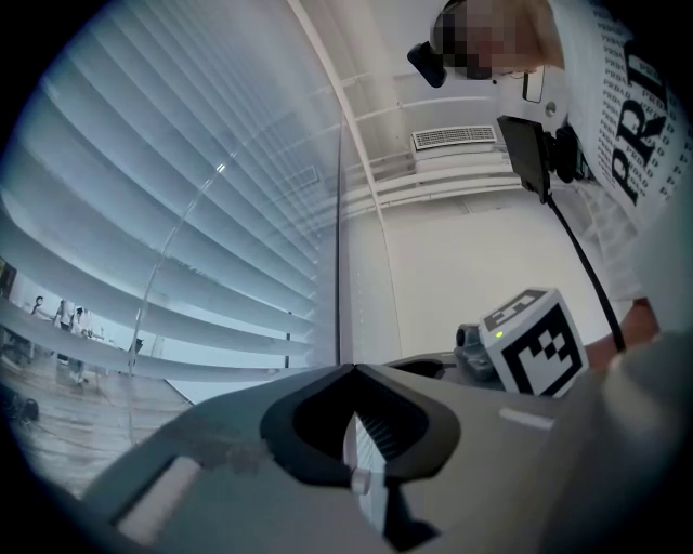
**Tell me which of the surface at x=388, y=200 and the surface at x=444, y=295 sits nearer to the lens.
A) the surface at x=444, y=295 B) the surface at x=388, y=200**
A

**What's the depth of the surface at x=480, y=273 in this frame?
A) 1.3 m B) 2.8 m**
A

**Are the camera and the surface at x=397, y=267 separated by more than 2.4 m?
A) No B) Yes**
A

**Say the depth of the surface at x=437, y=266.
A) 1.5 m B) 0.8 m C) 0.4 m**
A

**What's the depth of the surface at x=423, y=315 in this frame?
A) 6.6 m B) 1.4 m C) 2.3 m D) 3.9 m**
B

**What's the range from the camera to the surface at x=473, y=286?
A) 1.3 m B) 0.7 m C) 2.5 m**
A

